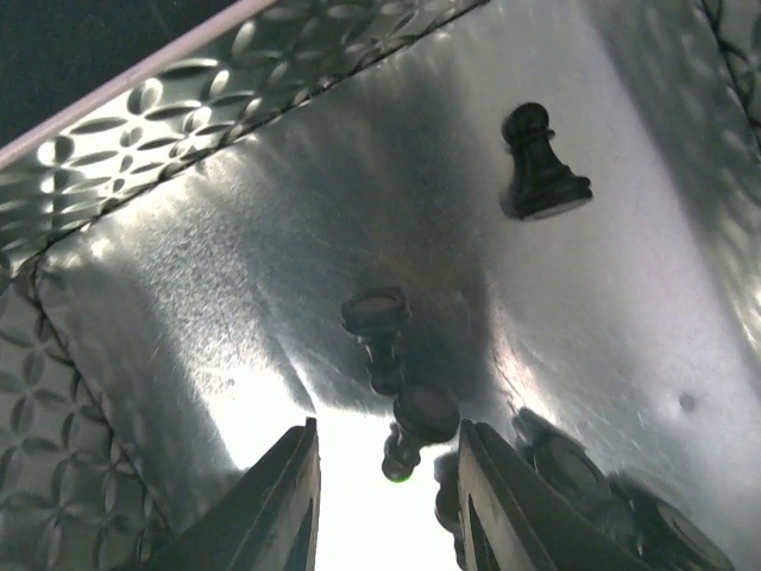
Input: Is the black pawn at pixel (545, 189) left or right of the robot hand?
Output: Right
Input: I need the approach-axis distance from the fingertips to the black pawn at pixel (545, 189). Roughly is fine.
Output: 2 centimetres
